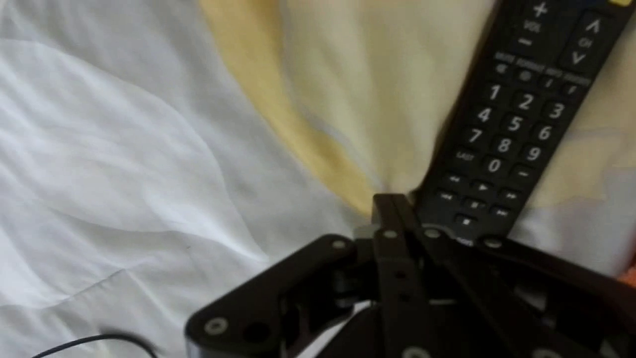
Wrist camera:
[request] Let me know the depth of the point at <132, 282>. Answer in a sentence.
[reply] In camera coordinates, the point at <132, 282> has a depth of 232 mm.
[request] Camera distance of the point at <461, 45>? Answer in a sentence.
[reply] From the lens, the point at <461, 45> is about 165 mm away.
[request] hey which is further back, the point at <66, 295> or the point at <130, 157>
Answer in a sentence.
[reply] Of the point at <66, 295> and the point at <130, 157>, the one farther from the camera is the point at <66, 295>.
[request] Is it the point at <550, 147> or the point at <135, 201> that's farther from the camera? Answer in a sentence.
[reply] Depth comparison of the point at <550, 147> and the point at <135, 201>: the farther is the point at <135, 201>.
[request] Is the point at <257, 126> nearer than 400 mm to the camera or not?
[reply] Yep.
